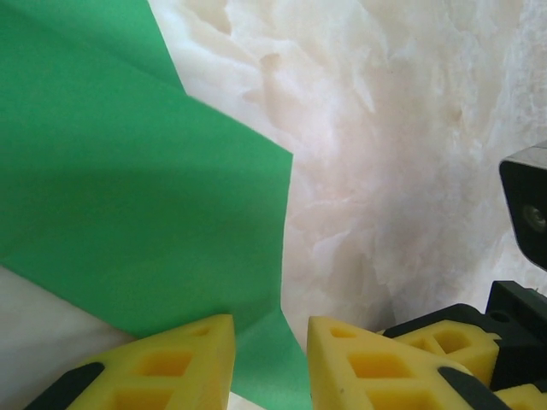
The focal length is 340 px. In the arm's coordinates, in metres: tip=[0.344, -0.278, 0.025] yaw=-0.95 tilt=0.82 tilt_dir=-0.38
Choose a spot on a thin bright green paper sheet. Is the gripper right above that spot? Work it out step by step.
Thin bright green paper sheet: at (143, 202)
Spot straight below the gripper: (257, 324)
Offset right in the picture ≈ -0.033 m
Offset up in the picture ≈ 0.036 m
Picture right, in the arm's axes = (cos(yaw), sin(yaw)) = (cos(-0.95), sin(-0.95)) = (0.582, -0.813)
Picture up, in the arm's axes = (-sin(yaw), cos(yaw)) = (0.813, 0.582)
Move = offset right × picture right + offset up × picture up = -0.033 × (0.582, -0.813) + 0.036 × (0.813, 0.582) = (0.010, 0.048) m
Target = tip + move = (0.344, -0.278) + (0.010, 0.048) = (0.354, -0.230) m
Distance to move = √(0.010² + 0.048²) = 0.049 m
Lined up (within 0.02 m)? 0.049 ≥ 0.02, so no
